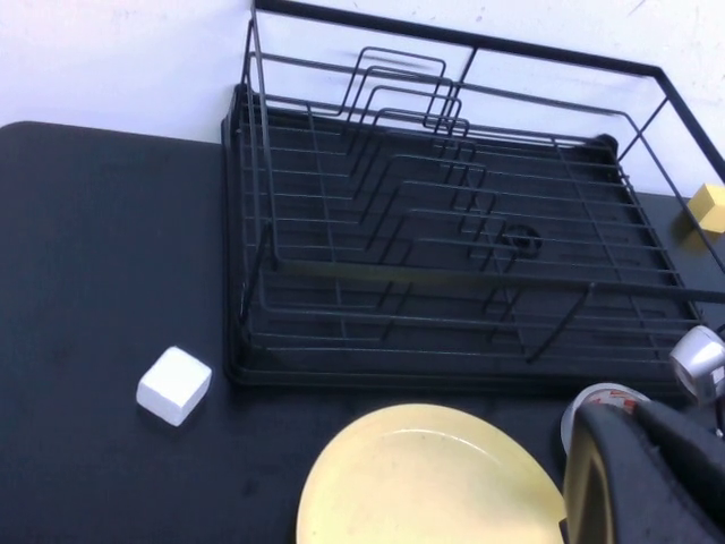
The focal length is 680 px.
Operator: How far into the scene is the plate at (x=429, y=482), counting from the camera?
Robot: Roughly 19.0 inches.
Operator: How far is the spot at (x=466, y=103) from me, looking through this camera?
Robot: The spot at (x=466, y=103) sits about 29.3 inches away.
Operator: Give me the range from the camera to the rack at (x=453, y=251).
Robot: 25.6 inches or so.
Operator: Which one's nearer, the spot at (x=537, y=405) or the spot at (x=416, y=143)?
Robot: The spot at (x=537, y=405) is the nearer one.
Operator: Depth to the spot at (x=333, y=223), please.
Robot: About 24.8 inches from the camera.
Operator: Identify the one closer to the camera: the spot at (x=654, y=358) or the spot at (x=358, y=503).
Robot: Should be the spot at (x=358, y=503).
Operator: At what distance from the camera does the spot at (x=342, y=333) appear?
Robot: 21.2 inches from the camera.
